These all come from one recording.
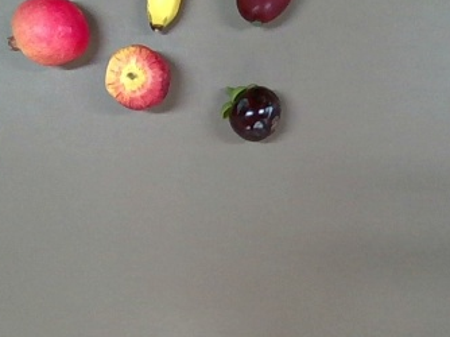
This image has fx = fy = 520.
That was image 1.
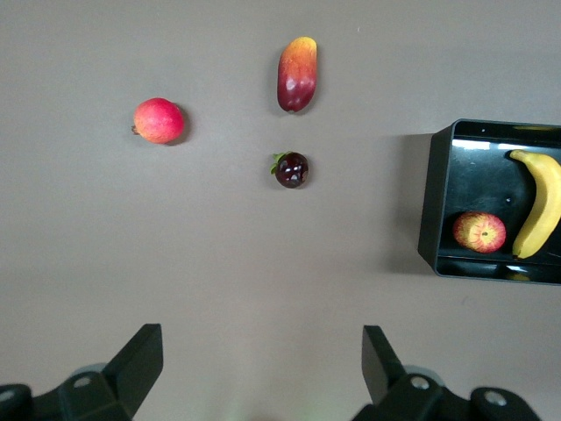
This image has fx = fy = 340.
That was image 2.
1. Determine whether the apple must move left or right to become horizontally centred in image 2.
left
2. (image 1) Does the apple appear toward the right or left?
left
